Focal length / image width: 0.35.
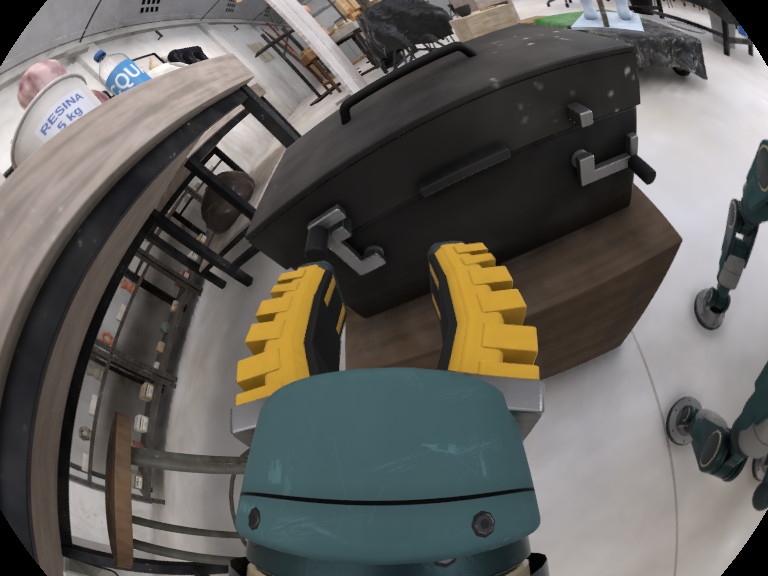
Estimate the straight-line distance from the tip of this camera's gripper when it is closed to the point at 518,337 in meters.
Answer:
0.065

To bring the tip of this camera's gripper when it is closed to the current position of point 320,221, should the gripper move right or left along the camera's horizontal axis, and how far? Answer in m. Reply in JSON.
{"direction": "left", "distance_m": 0.047}

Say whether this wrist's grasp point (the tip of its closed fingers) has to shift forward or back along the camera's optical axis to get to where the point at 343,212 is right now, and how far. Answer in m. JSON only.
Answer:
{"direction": "forward", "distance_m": 0.068}

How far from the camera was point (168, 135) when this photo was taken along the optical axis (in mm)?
368

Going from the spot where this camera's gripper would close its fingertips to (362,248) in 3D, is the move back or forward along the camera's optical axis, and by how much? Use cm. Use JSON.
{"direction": "forward", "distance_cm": 11.3}

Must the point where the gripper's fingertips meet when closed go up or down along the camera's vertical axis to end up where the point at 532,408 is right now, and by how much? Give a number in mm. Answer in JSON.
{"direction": "down", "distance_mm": 23}

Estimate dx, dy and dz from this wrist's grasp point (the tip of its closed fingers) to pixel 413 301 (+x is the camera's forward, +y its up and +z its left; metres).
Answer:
(0.189, -0.013, -0.034)

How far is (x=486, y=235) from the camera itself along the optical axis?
22.8 centimetres

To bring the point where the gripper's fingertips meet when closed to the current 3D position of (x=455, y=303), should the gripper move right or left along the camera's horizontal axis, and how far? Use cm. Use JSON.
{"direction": "right", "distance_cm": 2.3}

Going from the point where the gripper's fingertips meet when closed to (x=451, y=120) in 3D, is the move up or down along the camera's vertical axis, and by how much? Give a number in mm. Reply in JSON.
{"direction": "up", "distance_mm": 109}

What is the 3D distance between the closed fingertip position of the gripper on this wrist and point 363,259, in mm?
113

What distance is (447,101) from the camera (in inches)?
5.30

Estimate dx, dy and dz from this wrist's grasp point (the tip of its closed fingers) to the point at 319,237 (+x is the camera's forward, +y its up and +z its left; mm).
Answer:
(63, 38, 45)

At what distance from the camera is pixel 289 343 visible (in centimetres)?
7.9

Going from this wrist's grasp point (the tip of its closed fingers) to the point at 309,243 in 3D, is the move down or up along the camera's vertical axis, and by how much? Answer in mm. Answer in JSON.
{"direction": "up", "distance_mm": 33}

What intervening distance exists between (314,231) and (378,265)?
69 mm

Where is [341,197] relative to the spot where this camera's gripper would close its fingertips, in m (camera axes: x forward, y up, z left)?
(0.069, 0.069, 0.032)

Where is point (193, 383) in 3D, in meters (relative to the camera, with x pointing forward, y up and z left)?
(1.383, -0.635, 1.267)
